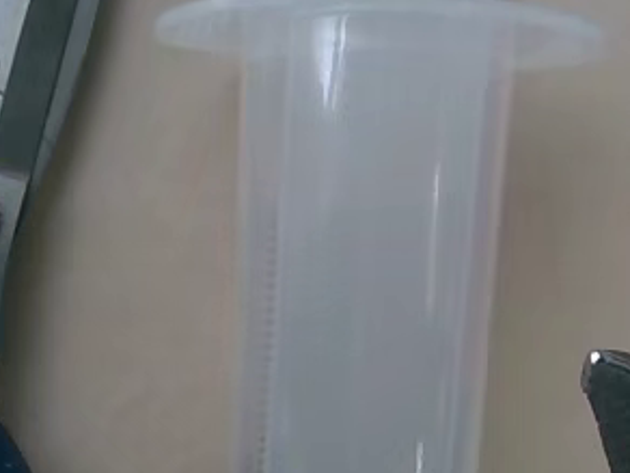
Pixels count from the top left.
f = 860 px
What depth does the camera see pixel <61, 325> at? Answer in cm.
13.2 cm.
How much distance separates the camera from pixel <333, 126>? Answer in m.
0.115 m.
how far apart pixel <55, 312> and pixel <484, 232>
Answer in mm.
67 mm.
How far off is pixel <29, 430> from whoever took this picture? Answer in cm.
13.0 cm.
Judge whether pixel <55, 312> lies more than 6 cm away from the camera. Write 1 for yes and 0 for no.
1
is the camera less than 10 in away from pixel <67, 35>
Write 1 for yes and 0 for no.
1
